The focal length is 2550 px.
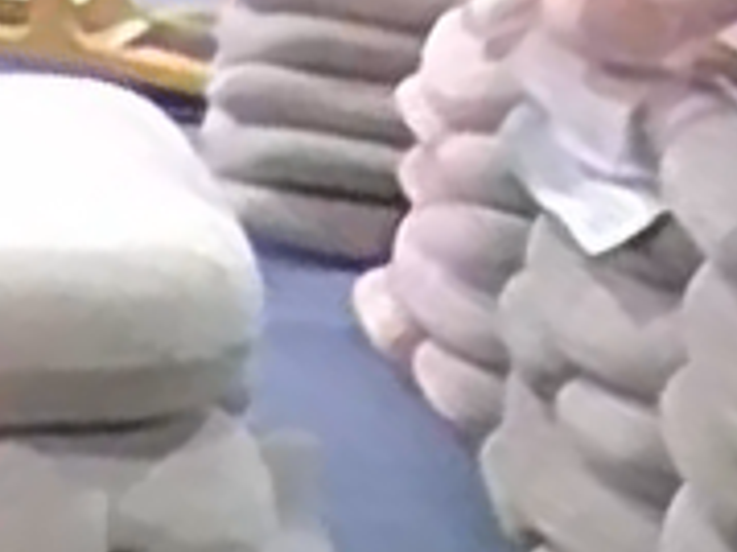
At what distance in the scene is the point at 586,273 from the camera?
4.396 ft

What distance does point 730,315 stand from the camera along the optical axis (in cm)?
101.0

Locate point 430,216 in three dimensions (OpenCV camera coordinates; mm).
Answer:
(45, -43, 1851)

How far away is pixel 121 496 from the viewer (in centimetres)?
62.9

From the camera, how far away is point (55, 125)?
0.910 m

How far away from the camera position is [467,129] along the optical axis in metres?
1.757

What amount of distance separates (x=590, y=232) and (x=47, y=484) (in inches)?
28.68

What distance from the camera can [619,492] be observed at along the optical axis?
1.287 meters

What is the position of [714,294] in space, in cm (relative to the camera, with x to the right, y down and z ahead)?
(14.1, 0.8, 103.6)

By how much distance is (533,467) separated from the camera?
57.33 inches

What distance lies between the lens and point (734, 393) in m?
0.974

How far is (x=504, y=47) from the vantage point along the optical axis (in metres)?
1.602

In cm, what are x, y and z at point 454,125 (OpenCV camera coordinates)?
(6.1, -10.6, 180.2)

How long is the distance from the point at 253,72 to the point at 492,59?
0.976 metres
